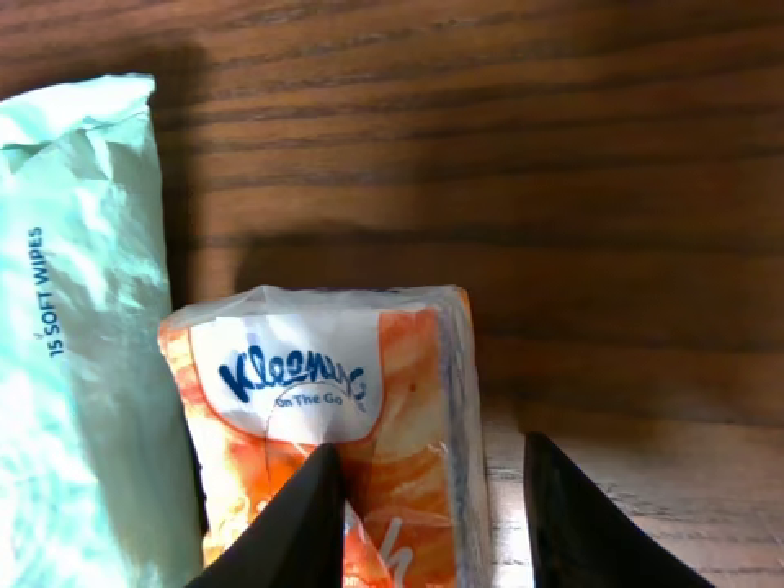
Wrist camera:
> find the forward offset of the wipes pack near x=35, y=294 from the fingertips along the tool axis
0.6 centimetres.
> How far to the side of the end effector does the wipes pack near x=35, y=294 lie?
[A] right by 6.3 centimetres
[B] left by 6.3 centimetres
[B]
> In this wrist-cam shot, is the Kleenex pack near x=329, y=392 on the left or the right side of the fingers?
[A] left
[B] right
[A]
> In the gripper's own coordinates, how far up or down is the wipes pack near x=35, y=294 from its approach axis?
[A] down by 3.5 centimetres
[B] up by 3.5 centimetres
[B]
